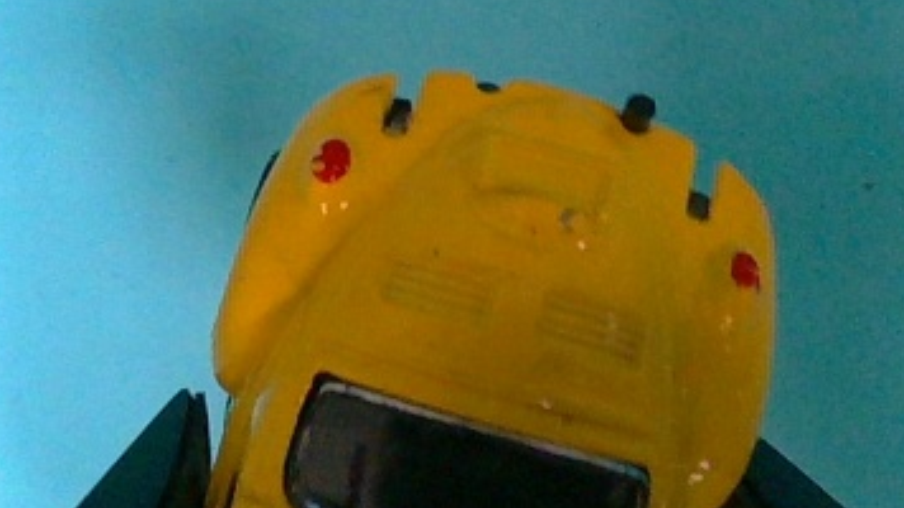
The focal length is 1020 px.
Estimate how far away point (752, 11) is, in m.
0.154
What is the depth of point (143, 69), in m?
0.178
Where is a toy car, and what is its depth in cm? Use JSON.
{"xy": [496, 334], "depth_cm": 7.2}
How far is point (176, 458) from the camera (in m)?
0.080
